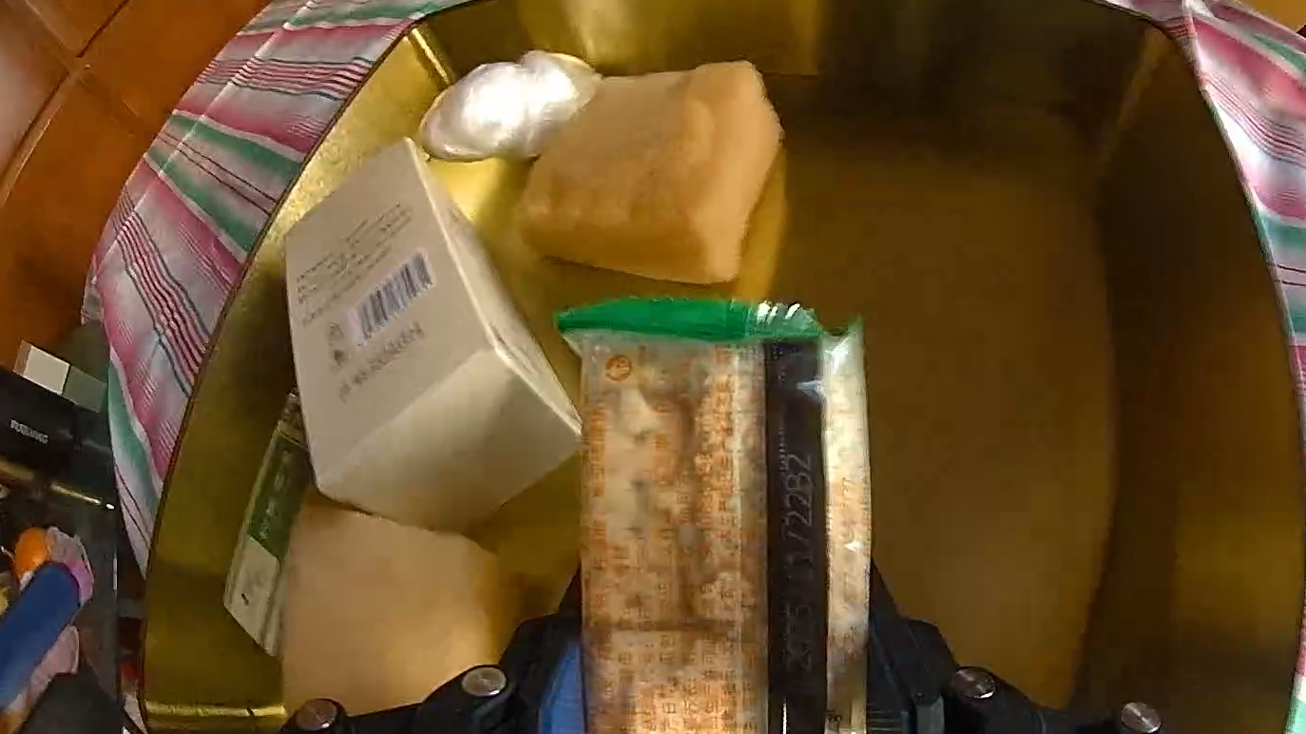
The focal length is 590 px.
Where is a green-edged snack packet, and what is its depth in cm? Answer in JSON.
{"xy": [717, 560], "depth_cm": 9.2}
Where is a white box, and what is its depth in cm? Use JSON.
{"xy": [412, 339], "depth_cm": 10.7}
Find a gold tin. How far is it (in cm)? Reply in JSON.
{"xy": [1192, 339], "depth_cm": 11.5}
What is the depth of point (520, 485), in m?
0.14
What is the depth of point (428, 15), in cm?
17.0
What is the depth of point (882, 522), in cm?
13.6
